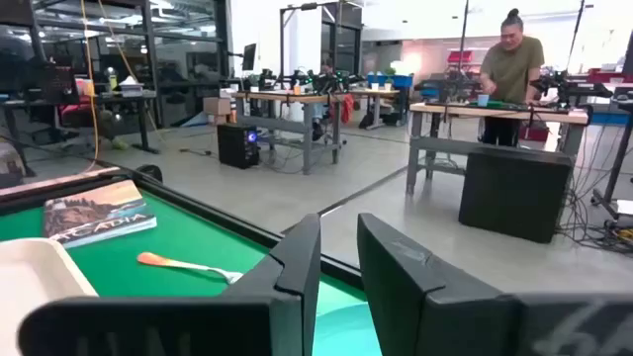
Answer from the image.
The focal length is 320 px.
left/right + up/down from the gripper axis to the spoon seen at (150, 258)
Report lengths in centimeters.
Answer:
The gripper should go 23 centimeters left and 20 centimeters down.
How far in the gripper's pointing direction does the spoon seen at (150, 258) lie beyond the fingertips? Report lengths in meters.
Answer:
The spoon seen at (150, 258): 0.27 meters.
